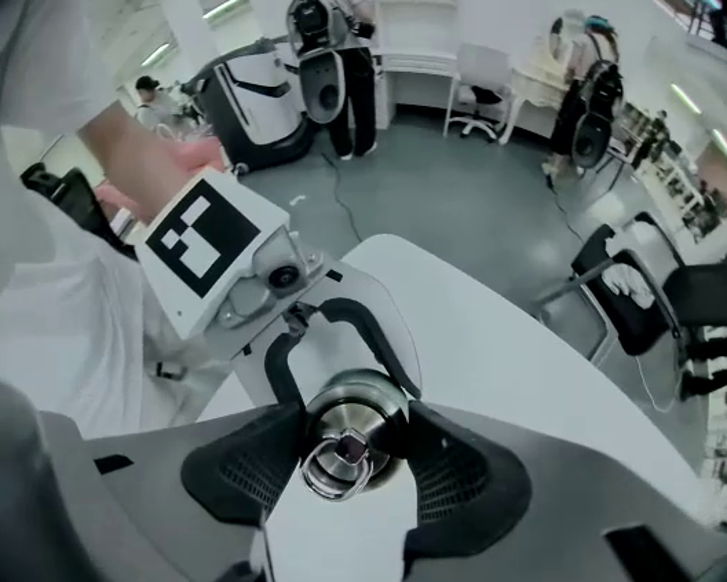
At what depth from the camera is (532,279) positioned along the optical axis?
108.5cm

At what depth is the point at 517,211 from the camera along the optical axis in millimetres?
1322

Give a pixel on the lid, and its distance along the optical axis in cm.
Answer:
[347, 434], 7.6 cm

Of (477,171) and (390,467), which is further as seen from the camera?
(477,171)

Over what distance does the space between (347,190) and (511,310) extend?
1510mm

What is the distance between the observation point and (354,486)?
0.068 m

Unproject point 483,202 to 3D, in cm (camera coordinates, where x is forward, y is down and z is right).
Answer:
(136.4, -65.1, 88.2)

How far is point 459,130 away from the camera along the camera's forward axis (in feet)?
6.057

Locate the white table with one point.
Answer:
(507,368)

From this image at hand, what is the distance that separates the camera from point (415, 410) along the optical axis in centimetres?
8.3

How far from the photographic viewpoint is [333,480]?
7.1 centimetres

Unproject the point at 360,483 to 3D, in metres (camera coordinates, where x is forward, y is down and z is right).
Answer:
(0.069, 0.083, -0.001)

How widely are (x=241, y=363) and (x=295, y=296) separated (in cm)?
5.6

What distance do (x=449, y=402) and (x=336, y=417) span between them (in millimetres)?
173

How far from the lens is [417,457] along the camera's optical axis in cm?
7.6

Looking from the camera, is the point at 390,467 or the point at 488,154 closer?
the point at 390,467

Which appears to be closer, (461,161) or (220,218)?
(220,218)

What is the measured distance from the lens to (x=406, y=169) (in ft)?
5.114

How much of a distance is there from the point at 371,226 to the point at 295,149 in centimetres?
114.1
